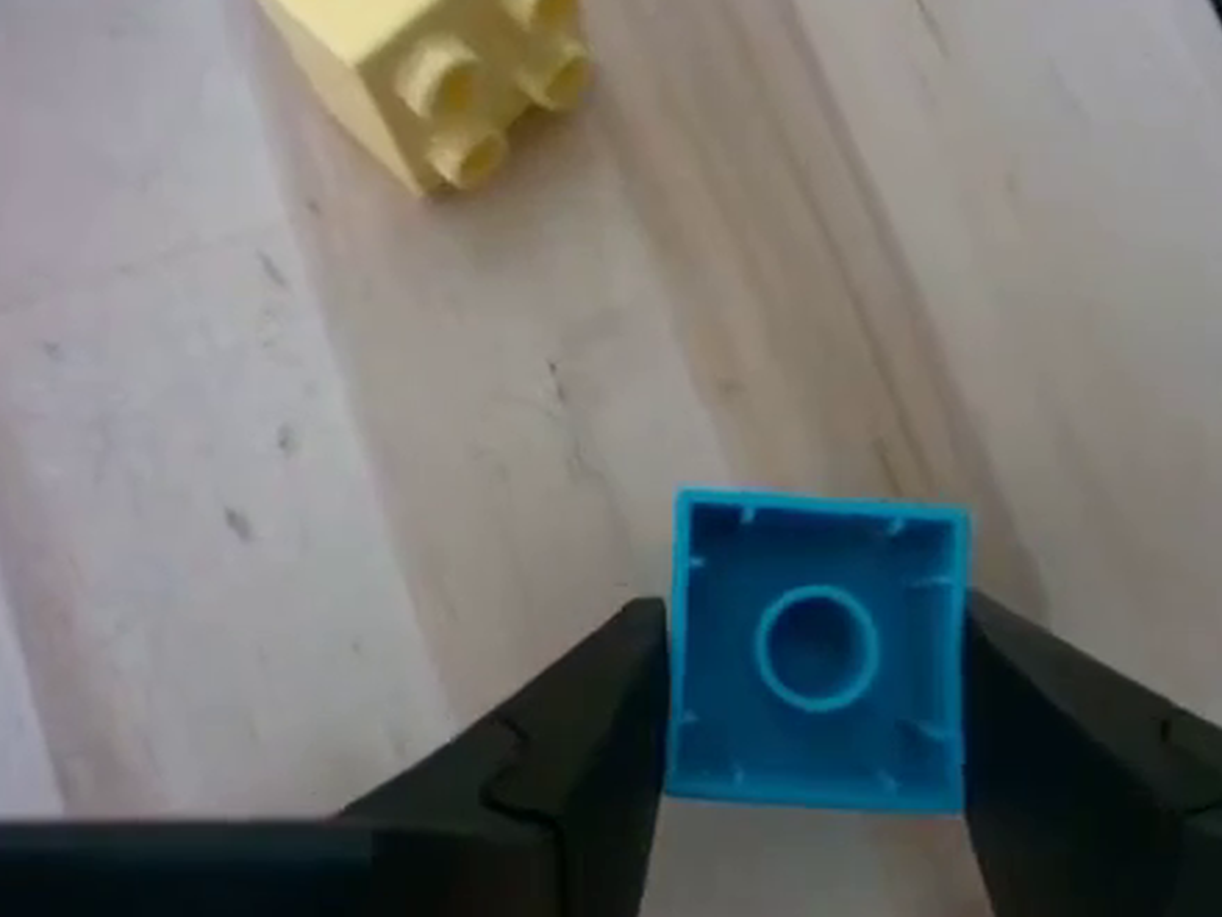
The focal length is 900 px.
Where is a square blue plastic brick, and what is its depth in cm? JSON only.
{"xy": [817, 579], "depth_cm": 10.0}
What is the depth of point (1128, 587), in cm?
12.2
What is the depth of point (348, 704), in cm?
11.0
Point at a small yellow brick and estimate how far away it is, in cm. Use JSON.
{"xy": [434, 45], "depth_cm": 9.5}
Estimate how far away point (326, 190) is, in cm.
12.0
